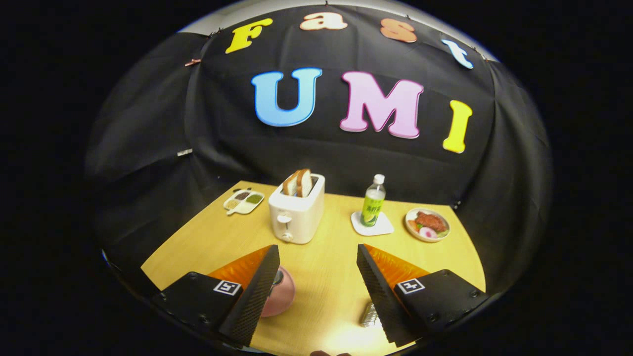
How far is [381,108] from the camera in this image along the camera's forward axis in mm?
595

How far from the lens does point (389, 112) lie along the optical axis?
1.959ft

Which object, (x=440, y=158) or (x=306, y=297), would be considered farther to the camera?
(x=440, y=158)

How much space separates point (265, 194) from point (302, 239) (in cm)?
42.1

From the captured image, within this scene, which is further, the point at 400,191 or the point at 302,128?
the point at 400,191

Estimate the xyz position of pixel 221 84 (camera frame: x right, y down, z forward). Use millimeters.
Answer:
(-564, -651, 615)

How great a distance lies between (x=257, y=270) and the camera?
0.308ft

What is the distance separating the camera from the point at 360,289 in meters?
0.315

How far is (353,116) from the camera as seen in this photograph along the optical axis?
637 millimetres

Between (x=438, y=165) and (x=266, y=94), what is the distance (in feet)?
3.098

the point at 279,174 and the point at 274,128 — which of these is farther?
the point at 279,174

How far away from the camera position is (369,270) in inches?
4.06

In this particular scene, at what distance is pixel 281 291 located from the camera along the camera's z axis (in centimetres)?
29.8

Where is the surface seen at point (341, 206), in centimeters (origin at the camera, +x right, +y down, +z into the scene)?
(9.2, 11.0, 70.3)

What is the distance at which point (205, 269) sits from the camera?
0.314m

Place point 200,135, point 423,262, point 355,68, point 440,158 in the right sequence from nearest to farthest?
point 423,262
point 355,68
point 440,158
point 200,135

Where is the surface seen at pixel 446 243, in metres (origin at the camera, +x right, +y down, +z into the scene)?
(0.470, 0.250, 0.431)

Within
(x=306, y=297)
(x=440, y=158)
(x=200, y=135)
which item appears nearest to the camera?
(x=306, y=297)

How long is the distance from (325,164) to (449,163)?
0.654m

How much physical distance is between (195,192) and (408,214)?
47.76 inches

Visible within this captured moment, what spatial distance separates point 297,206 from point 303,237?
4.83 inches

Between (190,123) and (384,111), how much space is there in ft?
3.499

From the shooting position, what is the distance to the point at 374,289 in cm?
8.6
